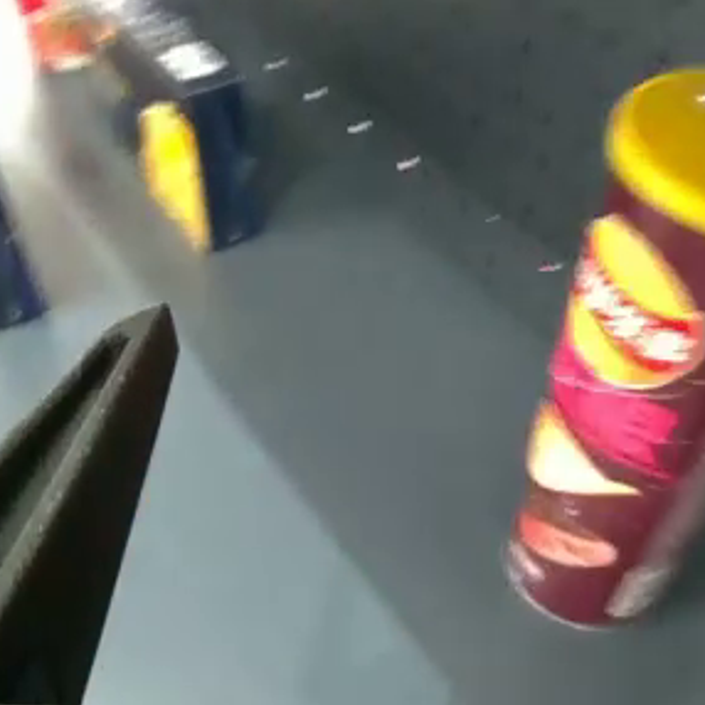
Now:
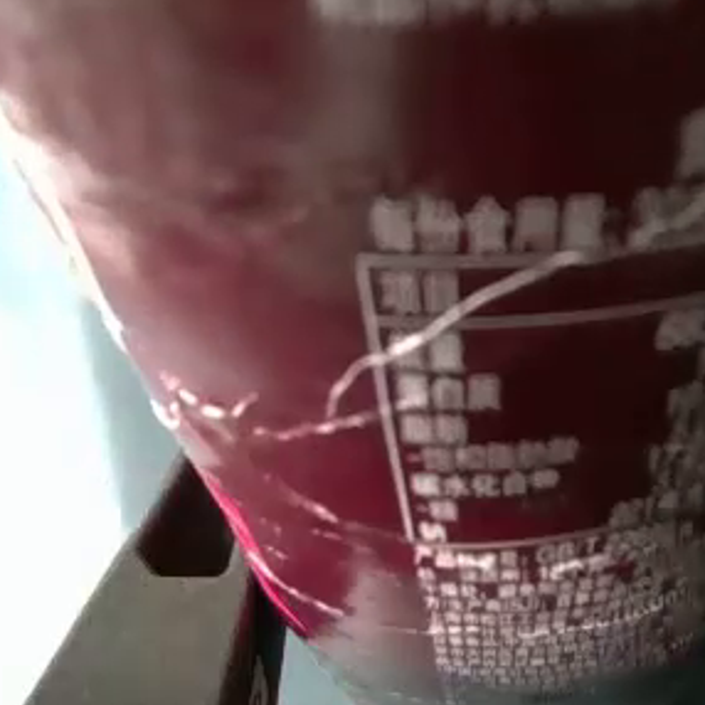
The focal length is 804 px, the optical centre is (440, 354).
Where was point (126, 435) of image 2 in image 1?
[293, 477]
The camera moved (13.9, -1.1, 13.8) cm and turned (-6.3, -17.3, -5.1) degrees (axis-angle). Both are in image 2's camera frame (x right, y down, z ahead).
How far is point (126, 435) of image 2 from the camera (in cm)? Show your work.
Same point in image 1: (293, 477)
Lens distortion: small
Without the rotation = (293, 477) rotated by (6.3, 17.3, 5.1) degrees = (532, 384)
Shift in x = 532 - 126 = 406 px
Pixels from centre = 532 - 440 = 92 px
Depth = (focal length * move right - pixels from centre * move ahead) / shift = (804 * 13.9 - 92 * 13.8) / 406 = (11175.6 - 1269.6) / 406 = 9906 / 406 = 24.4 cm
